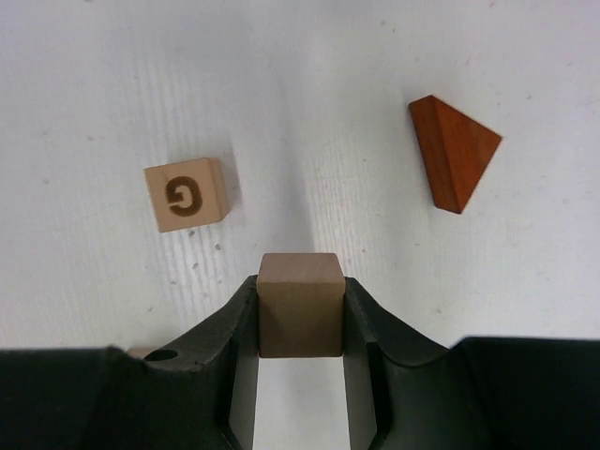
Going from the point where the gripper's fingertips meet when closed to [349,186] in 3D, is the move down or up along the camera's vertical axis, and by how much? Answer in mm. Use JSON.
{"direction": "up", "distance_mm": 42}

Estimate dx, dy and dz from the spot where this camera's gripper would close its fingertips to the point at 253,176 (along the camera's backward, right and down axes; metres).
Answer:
(-0.045, -0.027, -0.046)

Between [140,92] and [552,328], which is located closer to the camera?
[140,92]

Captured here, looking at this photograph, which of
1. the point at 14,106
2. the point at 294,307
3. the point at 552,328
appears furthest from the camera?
the point at 552,328

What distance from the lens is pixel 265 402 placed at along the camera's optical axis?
21.8cm

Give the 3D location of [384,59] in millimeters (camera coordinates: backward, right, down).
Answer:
(-190, 40, -89)

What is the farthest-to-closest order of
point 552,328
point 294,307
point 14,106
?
point 552,328 → point 14,106 → point 294,307

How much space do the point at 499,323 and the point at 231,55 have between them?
21.5 cm

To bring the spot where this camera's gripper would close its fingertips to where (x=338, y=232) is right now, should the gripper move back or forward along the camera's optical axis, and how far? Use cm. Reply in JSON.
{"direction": "forward", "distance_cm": 5.4}

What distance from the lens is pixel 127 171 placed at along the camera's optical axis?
188mm

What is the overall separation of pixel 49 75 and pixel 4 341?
0.469 feet

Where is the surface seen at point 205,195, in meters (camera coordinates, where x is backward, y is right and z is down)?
(-0.166, -0.046, -0.016)

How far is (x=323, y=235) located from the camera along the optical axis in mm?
203

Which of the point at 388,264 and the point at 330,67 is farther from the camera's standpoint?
the point at 388,264

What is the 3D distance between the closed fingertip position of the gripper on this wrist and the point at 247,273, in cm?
6.3

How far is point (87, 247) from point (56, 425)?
187 millimetres

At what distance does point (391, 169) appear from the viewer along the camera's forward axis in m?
0.200

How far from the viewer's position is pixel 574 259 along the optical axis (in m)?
0.220

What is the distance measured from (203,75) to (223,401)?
0.159m

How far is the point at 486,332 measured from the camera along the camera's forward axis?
0.732 ft

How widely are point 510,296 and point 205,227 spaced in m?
0.183

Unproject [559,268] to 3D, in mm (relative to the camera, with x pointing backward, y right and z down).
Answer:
(-220, 152, 23)

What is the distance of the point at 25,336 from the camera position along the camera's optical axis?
0.198 meters

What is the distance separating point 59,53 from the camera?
176 millimetres

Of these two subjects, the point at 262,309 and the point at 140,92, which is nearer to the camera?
the point at 262,309

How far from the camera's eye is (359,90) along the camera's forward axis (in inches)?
7.54

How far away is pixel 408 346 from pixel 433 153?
0.442ft
